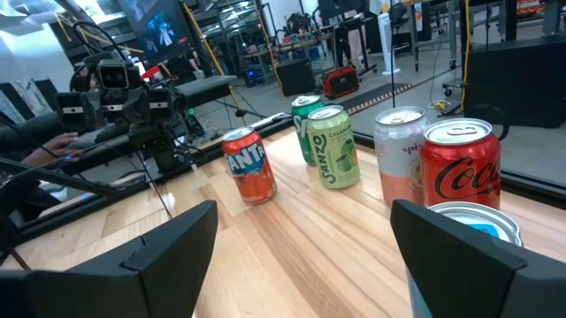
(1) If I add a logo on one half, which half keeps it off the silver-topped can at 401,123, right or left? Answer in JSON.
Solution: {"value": "left"}
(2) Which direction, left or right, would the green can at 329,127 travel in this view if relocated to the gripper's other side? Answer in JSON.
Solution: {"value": "left"}
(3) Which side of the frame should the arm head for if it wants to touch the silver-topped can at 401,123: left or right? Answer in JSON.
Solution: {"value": "right"}
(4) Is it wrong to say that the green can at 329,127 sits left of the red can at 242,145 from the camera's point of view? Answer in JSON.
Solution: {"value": "yes"}
